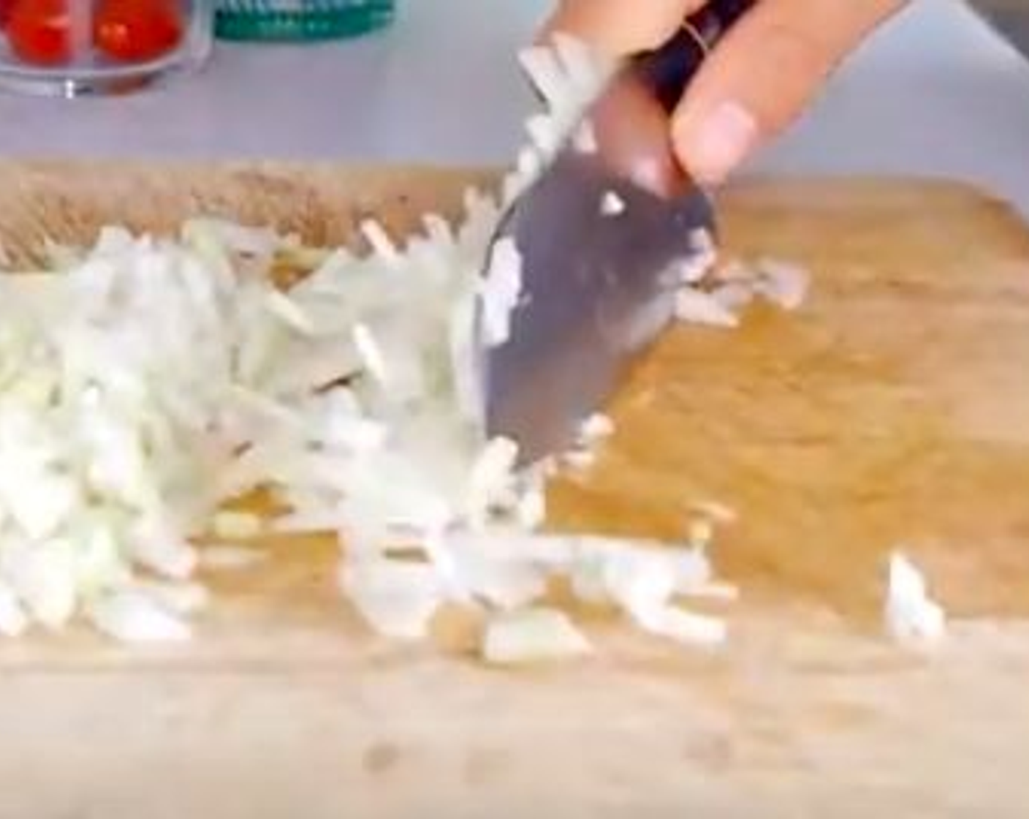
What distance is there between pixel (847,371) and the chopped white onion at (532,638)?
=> Estimated: 13.0 cm.
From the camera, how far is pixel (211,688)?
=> 77.8 cm, roughly.
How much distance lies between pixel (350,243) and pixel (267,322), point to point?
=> About 6.7 cm, straight-line.
